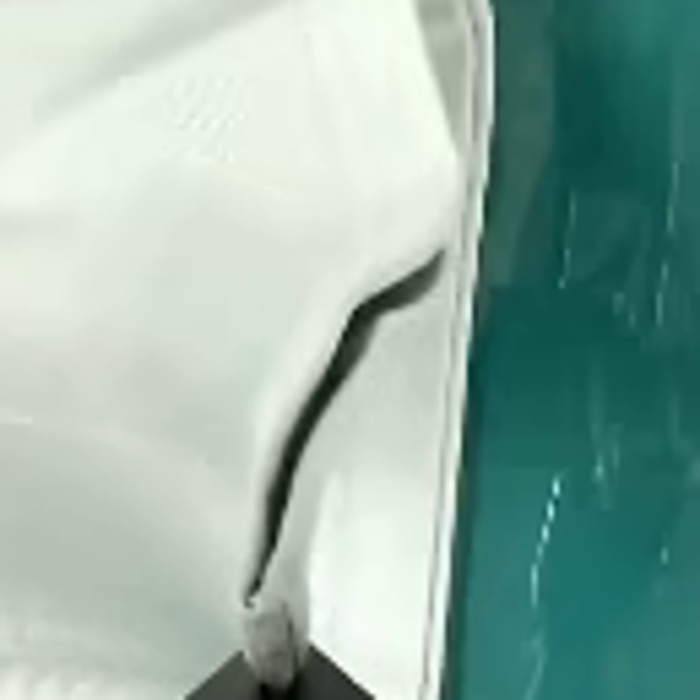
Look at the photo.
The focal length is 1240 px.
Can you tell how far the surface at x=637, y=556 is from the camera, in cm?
28.6 cm
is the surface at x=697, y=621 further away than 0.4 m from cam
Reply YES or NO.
NO
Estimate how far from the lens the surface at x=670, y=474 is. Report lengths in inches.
11.2 in
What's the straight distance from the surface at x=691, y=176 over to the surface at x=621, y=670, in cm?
11.2 cm
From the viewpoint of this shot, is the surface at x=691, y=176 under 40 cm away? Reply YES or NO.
YES
